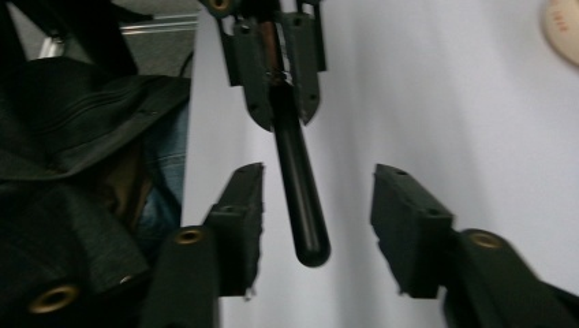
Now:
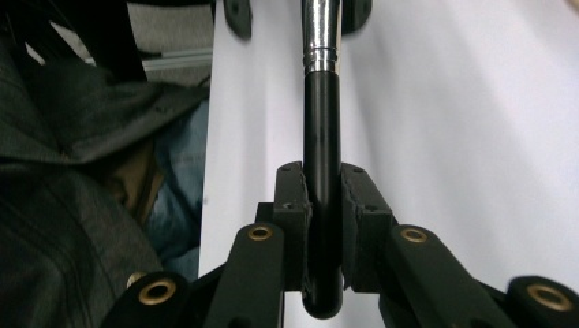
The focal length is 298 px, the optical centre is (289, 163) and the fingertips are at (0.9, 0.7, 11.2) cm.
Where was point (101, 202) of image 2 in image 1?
[91, 212]
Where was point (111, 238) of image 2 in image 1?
[102, 244]
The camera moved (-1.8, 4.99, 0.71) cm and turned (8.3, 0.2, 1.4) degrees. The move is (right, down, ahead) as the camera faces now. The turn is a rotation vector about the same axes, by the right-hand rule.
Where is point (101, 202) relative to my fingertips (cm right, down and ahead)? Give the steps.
Match in image 1: (91, 212)
Lens distortion: small
Corrected for the turn = (91, 212) rotated by (-8.3, -0.2, -1.4) degrees = (84, 263)
Disparity in y = 263 − 202 = 61 px
Pixels from centre = 263 − 163 = 100 px
Depth = (focal length × move down − pixels from centre × move ahead) ÷ disparity = (298 × 4.99 − 100 × 0.71) ÷ 61 = (1487.02 − 71) ÷ 61 = 1416.02 ÷ 61 = 23.2 cm
Right of the camera = (x − centre x) × depth ÷ focal length = (101 − 289) × 23.2 ÷ 298 = -14.6 cm
Down from the camera = (y − centre y) × depth ÷ focal length = (202 − 163) × 23.2 ÷ 298 = 3.0 cm
From the fingertips = (right, down, depth) − fingertips = (-14.6, 3.0, 23.2) − (0.9, 0.7, 11.2) = (-15.5, 2.3, 12.0) cm
Is that point where the fingertips would close? no
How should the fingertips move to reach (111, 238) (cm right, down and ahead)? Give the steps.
Match in image 1: (102, 244)
Lens distortion: small
Corrected for the turn = (102, 244) rotated by (-8.3, -0.2, -1.4) degrees = (93, 298)
Disparity in y = 298 − 238 = 60 px
Pixels from centre = 298 − 163 = 135 px
Depth = (focal length × move down − pixels from centre × move ahead) ÷ disparity = (298 × 4.99 − 135 × 0.71) ÷ 60 = (1487.02 − 95.85) ÷ 60 = 1391.17 ÷ 60 = 23.2 cm
Right of the camera ≈ -14.0 cm
Down from the camera ≈ 5.9 cm
From the fingertips = (right, down, depth) − fingertips = (-14.0, 5.9, 23.2) − (0.9, 0.7, 11.2) = (-14.9, 5.2, 12.0) cm
Is that point where the fingertips would close? no
